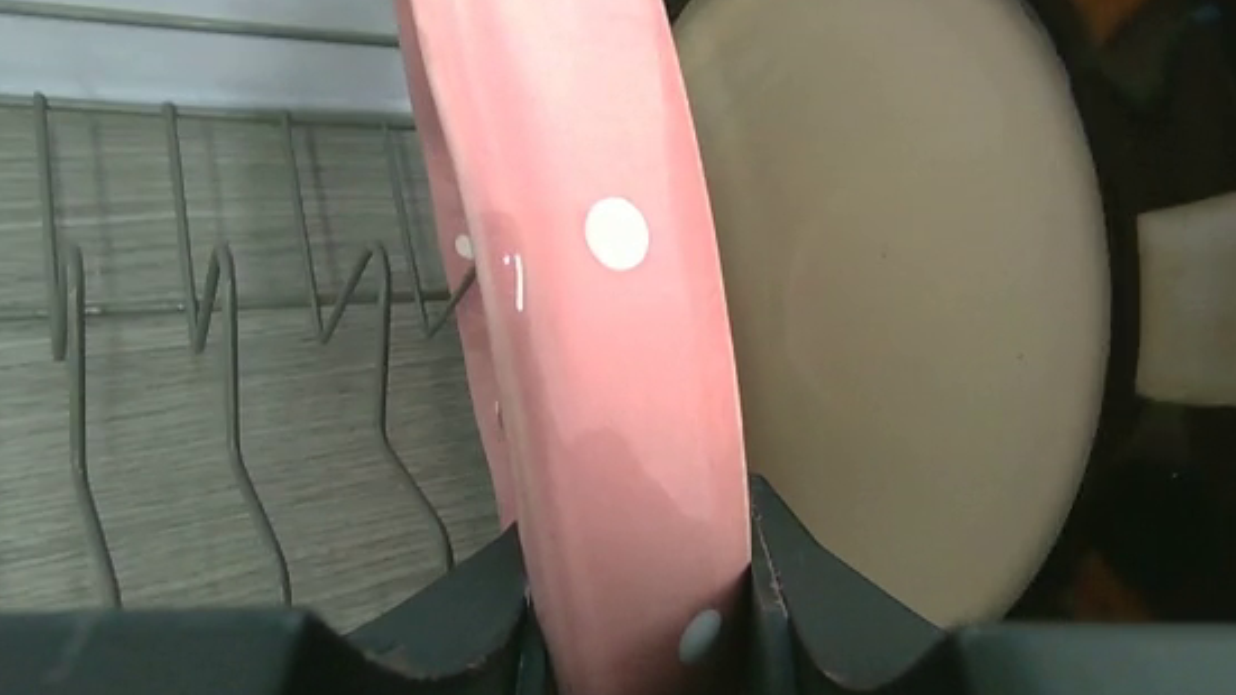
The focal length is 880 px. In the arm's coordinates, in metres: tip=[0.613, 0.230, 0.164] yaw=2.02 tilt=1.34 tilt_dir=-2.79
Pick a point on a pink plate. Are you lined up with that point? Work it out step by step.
Pink plate: at (541, 68)
Spot straight below the gripper: (498, 630)
Gap right in the image ≈ -0.042 m, after correcting for the viewing angle (in raw pixels, the point is right of the landing spot)
Gap up in the image ≈ 0.012 m
Image right, in the arm's axes = (cos(yaw), sin(yaw)) = (cos(2.02), sin(2.02)) = (-0.434, 0.901)
Image up, in the arm's axes = (-sin(yaw), cos(yaw)) = (-0.901, -0.434)
Move = gap right · image right + gap up · image up = -0.042 · (-0.434, 0.901) + 0.012 · (-0.901, -0.434) = (0.007, -0.043) m
New position = tip + move = (0.613, 0.230) + (0.007, -0.043) = (0.620, 0.187) m
Distance to move = √(0.007² + (-0.043)²) = 0.044 m
Lined up (within 0.02 m)? 0.044 ≥ 0.02, so no
